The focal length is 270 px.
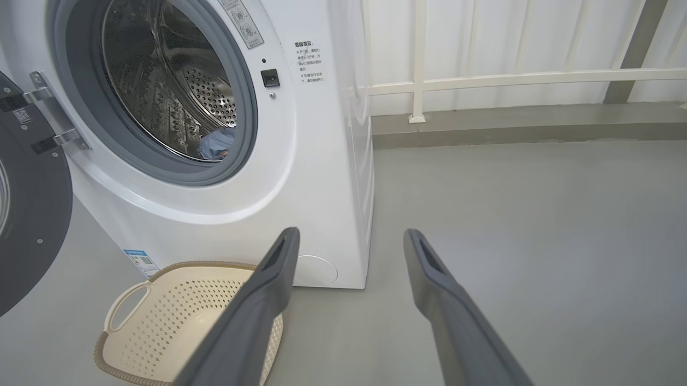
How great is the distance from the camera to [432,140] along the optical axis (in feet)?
3.496

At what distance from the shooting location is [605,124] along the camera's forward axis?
963 mm

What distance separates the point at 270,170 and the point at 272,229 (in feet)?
0.387

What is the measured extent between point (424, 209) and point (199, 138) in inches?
24.66

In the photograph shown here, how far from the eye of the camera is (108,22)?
408mm

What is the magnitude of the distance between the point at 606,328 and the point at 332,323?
1.623 ft

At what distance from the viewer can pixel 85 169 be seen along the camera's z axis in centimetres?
47.5

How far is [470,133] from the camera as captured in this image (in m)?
1.038

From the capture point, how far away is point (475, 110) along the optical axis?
1167 mm

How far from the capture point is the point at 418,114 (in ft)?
3.583

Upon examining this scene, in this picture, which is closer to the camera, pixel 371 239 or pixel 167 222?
pixel 167 222

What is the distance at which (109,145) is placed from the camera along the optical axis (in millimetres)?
455

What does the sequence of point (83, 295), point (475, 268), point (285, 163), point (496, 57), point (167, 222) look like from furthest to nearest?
1. point (496, 57)
2. point (83, 295)
3. point (475, 268)
4. point (167, 222)
5. point (285, 163)

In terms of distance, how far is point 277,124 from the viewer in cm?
38.7

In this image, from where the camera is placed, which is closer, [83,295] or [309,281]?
[309,281]

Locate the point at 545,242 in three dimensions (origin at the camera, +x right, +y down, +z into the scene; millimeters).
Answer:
(485, 122, 617)

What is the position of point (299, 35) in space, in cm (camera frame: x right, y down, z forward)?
(-4.8, -18.0, 30.1)

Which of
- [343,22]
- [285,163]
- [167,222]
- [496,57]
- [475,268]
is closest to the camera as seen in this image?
[343,22]

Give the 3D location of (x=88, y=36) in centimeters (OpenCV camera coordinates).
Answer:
(-39.0, -23.9, 38.5)

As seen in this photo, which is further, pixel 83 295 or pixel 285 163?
pixel 83 295

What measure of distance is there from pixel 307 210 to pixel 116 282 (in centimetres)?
65.4

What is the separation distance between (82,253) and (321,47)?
3.450 feet

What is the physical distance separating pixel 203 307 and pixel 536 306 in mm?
690
